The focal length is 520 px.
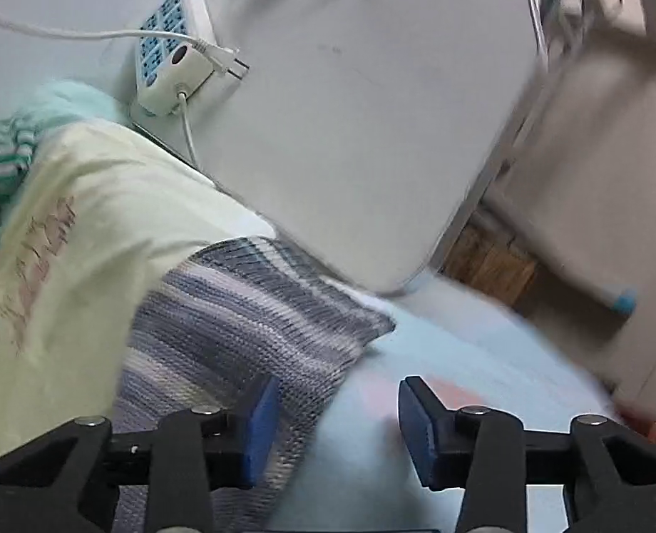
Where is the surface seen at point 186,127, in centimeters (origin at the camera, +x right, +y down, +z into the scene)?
(-13.6, -13.3, 48.6)

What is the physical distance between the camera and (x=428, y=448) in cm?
9.7

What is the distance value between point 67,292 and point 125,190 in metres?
0.073

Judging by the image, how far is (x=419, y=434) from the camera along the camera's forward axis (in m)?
0.108

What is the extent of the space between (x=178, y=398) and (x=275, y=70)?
341mm

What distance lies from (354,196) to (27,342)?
0.827ft

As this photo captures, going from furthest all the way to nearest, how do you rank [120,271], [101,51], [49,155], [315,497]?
1. [101,51]
2. [49,155]
3. [120,271]
4. [315,497]

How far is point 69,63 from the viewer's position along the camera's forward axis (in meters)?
0.568

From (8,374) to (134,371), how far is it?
0.230 meters

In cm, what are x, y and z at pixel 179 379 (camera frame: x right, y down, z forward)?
(-5.7, 4.3, 19.5)

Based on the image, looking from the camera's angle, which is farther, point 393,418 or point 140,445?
point 393,418

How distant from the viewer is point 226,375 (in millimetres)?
192

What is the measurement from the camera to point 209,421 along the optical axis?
0.093 metres

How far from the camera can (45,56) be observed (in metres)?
0.543

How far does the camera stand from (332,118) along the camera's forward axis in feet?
1.277

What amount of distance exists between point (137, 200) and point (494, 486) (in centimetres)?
27.8

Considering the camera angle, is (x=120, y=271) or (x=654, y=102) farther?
(x=654, y=102)

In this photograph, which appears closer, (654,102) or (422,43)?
(422,43)

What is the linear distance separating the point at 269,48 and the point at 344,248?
22.9 cm

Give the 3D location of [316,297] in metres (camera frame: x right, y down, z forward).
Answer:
(-0.005, 0.013, 0.218)

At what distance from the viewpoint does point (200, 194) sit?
34.9 cm

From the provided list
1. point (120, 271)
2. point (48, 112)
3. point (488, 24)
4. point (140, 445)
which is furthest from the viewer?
point (48, 112)

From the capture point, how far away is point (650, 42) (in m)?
0.823
